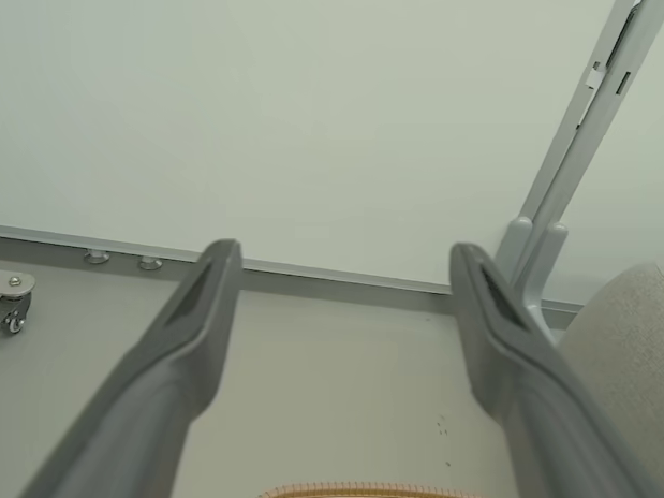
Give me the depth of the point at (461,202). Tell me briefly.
Around 83.4 centimeters.
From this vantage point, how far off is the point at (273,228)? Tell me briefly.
Roughly 82.3 centimeters from the viewpoint.
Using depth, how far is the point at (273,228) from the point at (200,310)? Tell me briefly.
approx 74.3 centimeters
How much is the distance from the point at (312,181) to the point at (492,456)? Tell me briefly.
About 46.5 centimeters, straight-line.
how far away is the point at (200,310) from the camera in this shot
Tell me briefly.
Somewhere near 8.5 centimeters.
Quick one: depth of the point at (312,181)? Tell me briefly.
78.8 centimeters.
